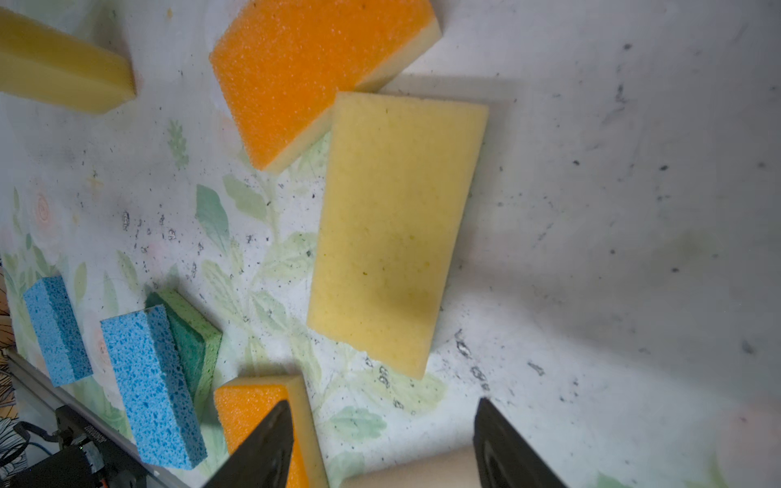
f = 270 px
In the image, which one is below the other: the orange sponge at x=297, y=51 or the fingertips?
the fingertips
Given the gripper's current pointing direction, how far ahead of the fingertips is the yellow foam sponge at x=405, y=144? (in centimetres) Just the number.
6.4
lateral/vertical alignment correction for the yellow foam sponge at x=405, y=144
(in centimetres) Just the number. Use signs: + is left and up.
-1.1, 7.5
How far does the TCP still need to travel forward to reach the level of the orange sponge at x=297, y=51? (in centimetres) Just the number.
10.3
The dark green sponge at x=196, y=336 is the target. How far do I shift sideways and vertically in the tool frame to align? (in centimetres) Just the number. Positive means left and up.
13.7, -5.3
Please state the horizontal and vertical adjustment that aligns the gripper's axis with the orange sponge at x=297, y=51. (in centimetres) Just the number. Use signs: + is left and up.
4.0, 11.2
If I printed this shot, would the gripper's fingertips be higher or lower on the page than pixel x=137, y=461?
higher
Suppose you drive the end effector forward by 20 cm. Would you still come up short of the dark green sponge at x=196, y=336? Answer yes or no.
no
